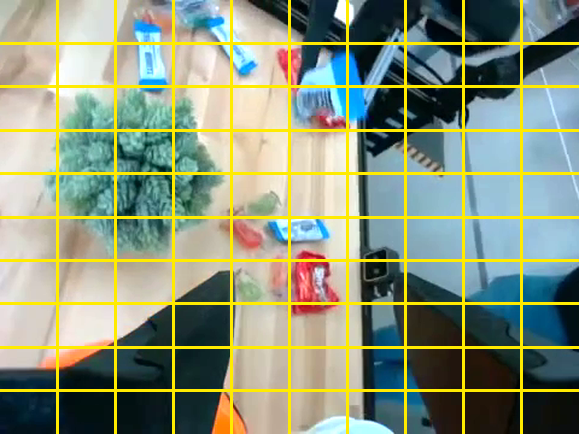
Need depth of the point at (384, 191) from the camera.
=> roughly 209.2 cm
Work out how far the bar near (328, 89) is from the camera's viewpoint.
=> roughly 22.1 cm
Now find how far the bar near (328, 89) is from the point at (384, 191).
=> roughly 193.3 cm
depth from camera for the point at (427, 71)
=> roughly 88.7 cm
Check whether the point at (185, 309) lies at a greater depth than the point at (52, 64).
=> nope
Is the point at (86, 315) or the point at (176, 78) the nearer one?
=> the point at (86, 315)
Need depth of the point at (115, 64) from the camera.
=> roughly 47.5 cm
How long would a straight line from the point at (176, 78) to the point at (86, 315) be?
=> roughly 32.2 cm
